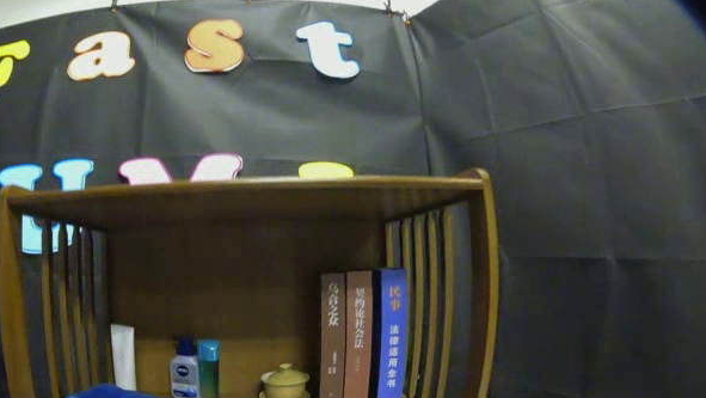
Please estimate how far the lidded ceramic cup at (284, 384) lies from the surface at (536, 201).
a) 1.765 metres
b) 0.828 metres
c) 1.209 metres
b)
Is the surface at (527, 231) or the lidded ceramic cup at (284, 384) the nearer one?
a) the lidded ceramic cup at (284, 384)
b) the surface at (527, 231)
a)
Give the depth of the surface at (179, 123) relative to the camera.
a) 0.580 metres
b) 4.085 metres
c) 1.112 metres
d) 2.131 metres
c)
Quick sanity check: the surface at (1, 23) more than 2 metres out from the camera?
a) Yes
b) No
b)
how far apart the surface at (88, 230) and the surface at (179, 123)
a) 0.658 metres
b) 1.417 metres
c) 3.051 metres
a)
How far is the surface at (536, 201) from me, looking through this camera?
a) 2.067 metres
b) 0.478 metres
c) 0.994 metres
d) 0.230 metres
c)
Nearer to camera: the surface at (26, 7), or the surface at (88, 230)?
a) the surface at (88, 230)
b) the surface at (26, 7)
a)
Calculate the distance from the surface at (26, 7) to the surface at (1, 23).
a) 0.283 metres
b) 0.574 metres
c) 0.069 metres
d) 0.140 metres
d)
